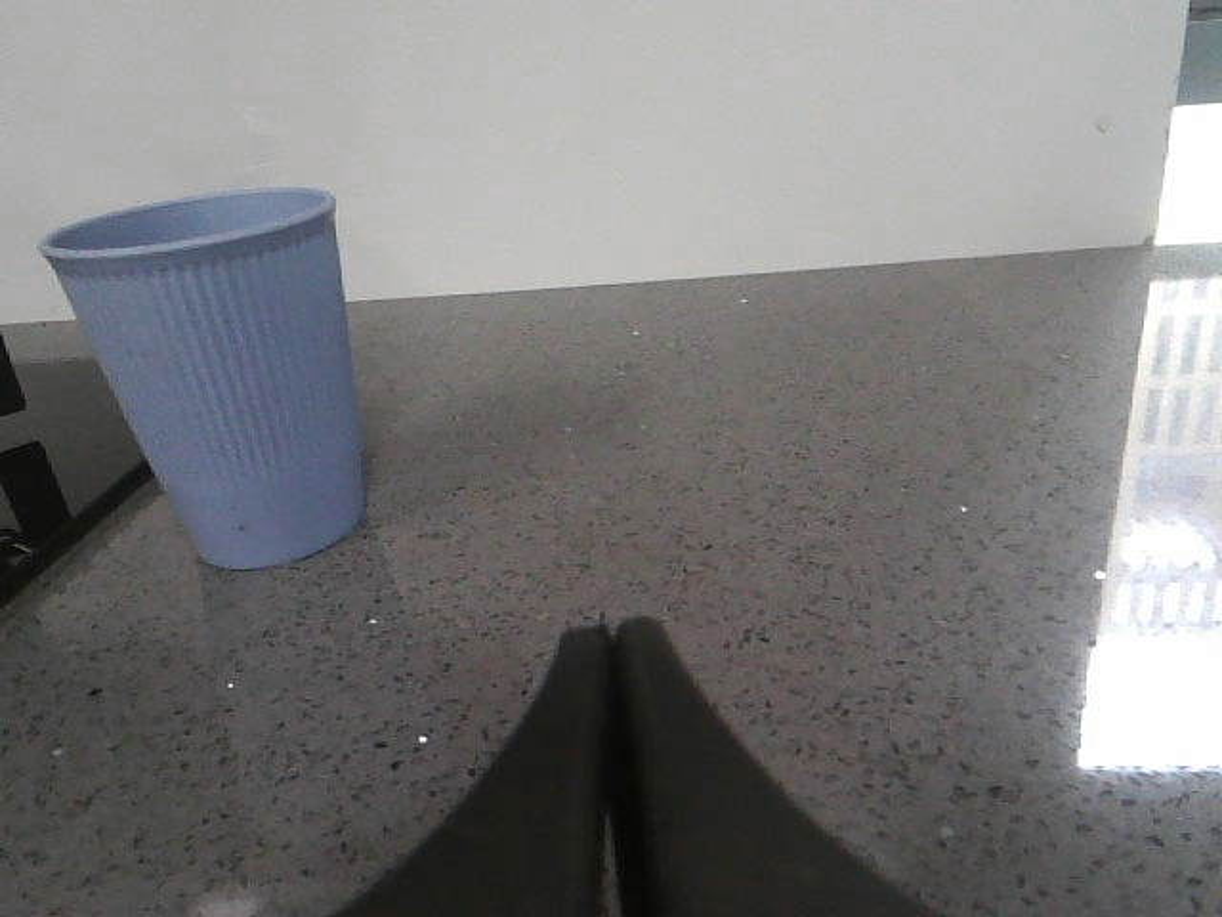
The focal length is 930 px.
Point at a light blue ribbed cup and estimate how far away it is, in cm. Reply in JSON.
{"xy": [205, 297], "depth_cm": 25.5}
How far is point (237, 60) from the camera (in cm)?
53.0
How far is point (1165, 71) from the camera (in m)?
0.482
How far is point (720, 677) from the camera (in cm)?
23.4
